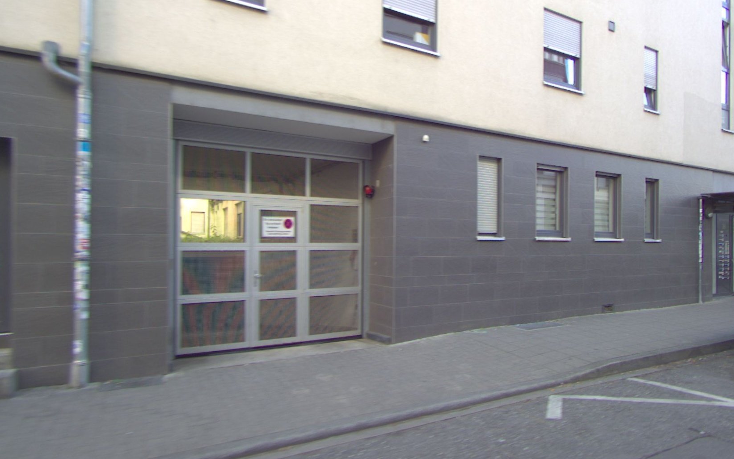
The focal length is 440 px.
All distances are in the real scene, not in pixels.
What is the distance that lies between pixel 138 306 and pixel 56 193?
1428mm

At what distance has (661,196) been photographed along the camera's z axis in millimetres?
10084

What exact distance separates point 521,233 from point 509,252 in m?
0.41

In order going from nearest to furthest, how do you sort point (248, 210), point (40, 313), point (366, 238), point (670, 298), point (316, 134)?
point (40, 313)
point (248, 210)
point (316, 134)
point (366, 238)
point (670, 298)

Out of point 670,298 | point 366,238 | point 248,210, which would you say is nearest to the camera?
point 248,210

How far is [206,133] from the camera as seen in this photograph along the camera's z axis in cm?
627

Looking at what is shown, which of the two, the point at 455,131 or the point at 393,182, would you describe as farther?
the point at 455,131

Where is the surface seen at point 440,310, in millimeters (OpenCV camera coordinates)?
(1192, 1253, 7062)

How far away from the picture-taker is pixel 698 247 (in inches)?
425

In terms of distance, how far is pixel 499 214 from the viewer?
7.68m

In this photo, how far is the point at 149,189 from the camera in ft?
17.2

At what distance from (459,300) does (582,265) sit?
3185 mm

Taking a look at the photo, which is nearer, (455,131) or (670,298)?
(455,131)

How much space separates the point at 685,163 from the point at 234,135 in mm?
10609

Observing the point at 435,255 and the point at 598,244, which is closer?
the point at 435,255

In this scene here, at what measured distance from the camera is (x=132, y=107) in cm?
512

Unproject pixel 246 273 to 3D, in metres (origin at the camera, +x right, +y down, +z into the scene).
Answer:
(-1.76, 0.62, 6.55)

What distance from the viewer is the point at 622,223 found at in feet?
30.7

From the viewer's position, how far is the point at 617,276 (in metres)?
9.25

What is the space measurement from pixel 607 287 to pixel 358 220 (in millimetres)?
5658

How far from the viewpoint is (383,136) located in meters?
6.99

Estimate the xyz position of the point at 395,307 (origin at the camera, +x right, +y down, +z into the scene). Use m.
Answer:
(0.45, 1.14, 6.68)

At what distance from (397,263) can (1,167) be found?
487 cm
